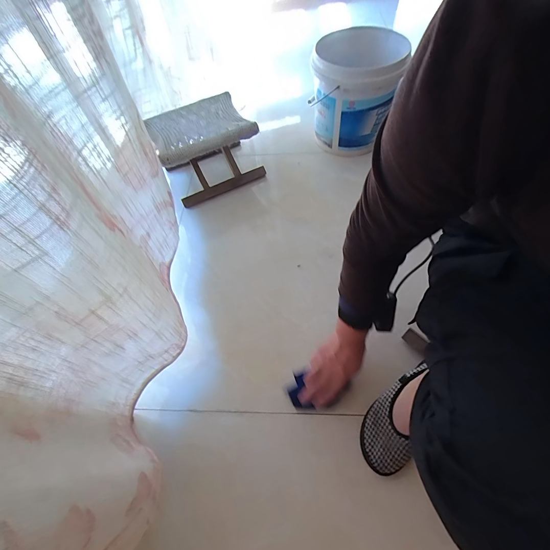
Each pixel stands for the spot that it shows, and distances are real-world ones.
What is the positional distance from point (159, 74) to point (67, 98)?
1.566 ft

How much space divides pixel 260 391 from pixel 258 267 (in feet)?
1.03

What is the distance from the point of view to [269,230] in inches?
33.12

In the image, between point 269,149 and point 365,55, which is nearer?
point 365,55

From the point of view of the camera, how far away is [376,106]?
2.675 ft

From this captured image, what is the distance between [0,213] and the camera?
0.23m

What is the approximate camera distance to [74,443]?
357mm

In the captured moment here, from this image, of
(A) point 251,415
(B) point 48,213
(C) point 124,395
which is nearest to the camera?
(B) point 48,213

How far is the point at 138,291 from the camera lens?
0.41m

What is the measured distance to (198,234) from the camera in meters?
0.86

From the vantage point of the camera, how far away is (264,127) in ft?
3.41

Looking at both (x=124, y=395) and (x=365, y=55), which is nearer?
(x=124, y=395)

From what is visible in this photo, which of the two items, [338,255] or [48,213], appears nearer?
[48,213]

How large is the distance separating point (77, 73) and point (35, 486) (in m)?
0.47

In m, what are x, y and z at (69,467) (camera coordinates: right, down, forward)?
(-0.219, 0.206, 0.309)

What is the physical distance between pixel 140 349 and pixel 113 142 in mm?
335

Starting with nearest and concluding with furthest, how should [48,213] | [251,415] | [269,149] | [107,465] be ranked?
[48,213], [107,465], [251,415], [269,149]

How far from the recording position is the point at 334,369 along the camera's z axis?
53.8cm

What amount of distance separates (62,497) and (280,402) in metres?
0.37

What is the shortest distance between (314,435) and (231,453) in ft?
0.52

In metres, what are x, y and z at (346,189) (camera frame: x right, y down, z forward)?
(0.204, -0.242, 0.820)

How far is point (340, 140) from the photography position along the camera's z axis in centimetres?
89.3

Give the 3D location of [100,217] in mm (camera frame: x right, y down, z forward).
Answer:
(-210, -69, 349)
